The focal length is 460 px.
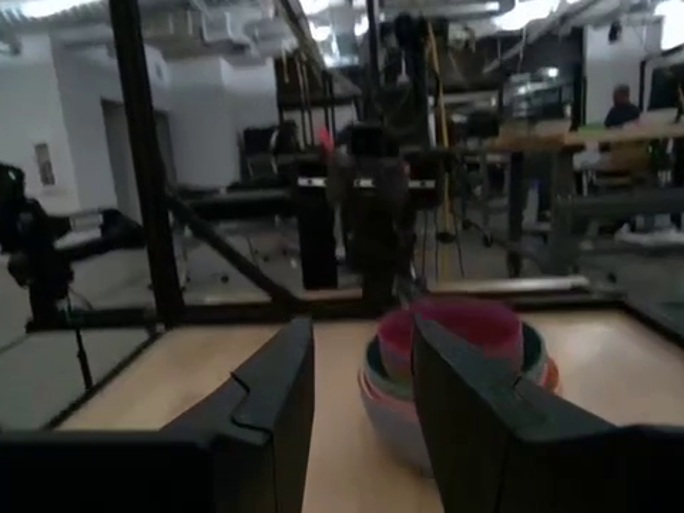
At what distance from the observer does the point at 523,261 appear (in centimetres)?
318.4

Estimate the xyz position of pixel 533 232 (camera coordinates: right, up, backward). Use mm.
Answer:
(1427, 176, -3550)

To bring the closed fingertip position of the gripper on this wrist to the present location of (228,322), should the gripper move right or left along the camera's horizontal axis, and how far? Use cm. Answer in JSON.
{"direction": "left", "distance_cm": 20.6}

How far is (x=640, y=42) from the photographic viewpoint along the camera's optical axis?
16.467 ft

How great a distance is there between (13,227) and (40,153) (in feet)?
15.918

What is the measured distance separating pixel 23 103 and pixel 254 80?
8.078ft

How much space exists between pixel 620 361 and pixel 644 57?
18.838 feet

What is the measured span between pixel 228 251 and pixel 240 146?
4.893 meters

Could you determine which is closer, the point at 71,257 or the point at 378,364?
the point at 378,364

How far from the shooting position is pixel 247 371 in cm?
7.6

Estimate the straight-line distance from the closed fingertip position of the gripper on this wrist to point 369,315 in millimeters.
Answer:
677

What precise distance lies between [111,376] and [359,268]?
401mm

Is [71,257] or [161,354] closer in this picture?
[161,354]

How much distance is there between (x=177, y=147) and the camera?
17.407 ft

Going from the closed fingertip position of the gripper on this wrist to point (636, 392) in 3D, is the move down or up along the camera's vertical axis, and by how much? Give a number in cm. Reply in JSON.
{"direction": "down", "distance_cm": 12.1}

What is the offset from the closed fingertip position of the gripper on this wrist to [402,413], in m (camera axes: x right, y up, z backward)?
(0.043, -0.103, -0.252)

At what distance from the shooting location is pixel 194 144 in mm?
5330

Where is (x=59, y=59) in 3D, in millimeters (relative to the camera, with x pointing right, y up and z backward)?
(-3006, 2100, -4683)

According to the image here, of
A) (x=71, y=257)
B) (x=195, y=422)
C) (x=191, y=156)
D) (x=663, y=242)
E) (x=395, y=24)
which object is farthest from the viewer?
(x=191, y=156)

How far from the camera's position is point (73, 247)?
2.629ft

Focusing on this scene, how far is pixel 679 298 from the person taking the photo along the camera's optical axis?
313.3 cm

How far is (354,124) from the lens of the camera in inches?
23.98

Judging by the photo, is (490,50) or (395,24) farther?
(490,50)

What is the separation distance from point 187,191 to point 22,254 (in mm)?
461

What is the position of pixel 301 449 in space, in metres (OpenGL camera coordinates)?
(-0.008, -0.036, -0.086)

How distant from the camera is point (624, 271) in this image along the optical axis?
3711mm

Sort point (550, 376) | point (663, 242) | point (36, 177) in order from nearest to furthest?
point (550, 376) < point (663, 242) < point (36, 177)
